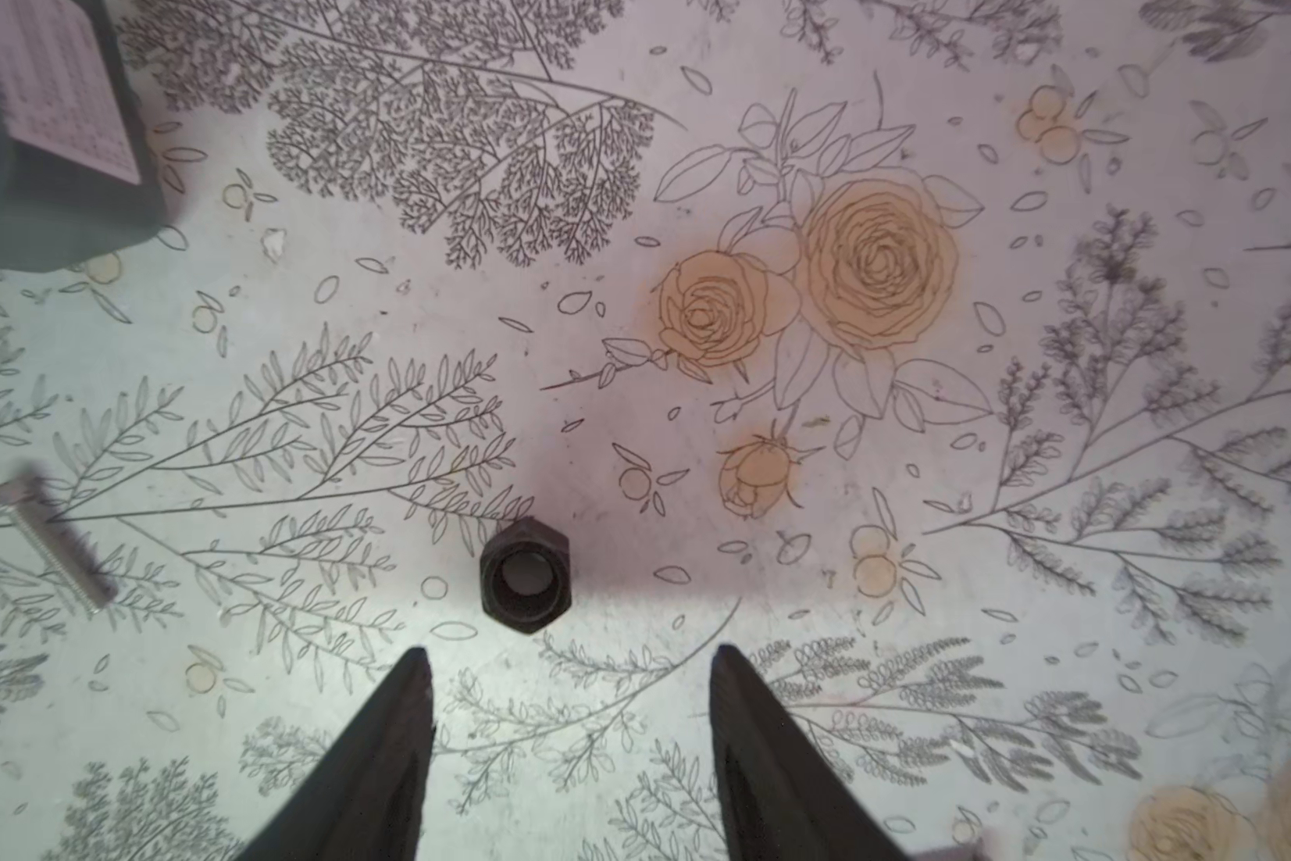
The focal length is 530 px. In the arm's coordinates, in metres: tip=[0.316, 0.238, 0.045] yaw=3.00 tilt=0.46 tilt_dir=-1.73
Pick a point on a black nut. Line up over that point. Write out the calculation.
Black nut: pixel (526, 556)
Where the gripper would land: (573, 617)
Offset right in the image ≈ -0.011 m
Offset up in the image ≈ 0.012 m
Image right, in the arm's axes = (cos(yaw), sin(yaw)) = (cos(3.00), sin(3.00)) = (-0.990, 0.141)
Image up, in the arm's axes = (-sin(yaw), cos(yaw)) = (-0.141, -0.990)
Move = offset right · image right + offset up · image up = -0.011 · (-0.990, 0.141) + 0.012 · (-0.141, -0.990) = (0.009, -0.013) m
Target = tip + move = (0.316, 0.238) + (0.009, -0.013) = (0.325, 0.225) m
Distance to move = √(0.009² + (-0.013)²) = 0.016 m
Lined up before moving (within 0.02 m)? 0.016 < 0.02, so yes
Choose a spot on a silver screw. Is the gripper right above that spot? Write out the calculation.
Silver screw: pixel (20, 511)
Where the gripper would land: (573, 617)
Offset right in the image ≈ -0.136 m
Offset up in the image ≈ 0.020 m
Image right, in the arm's axes = (cos(yaw), sin(yaw)) = (cos(3.00), sin(3.00)) = (-0.990, 0.141)
Image up, in the arm's axes = (-sin(yaw), cos(yaw)) = (-0.141, -0.990)
Move = offset right · image right + offset up · image up = -0.136 · (-0.990, 0.141) + 0.020 · (-0.141, -0.990) = (0.132, -0.039) m
Target = tip + move = (0.316, 0.238) + (0.132, -0.039) = (0.448, 0.199) m
Distance to move = √(0.132² + (-0.039)²) = 0.138 m
Lined up (within 0.02 m)? 0.138 ≥ 0.02, so no
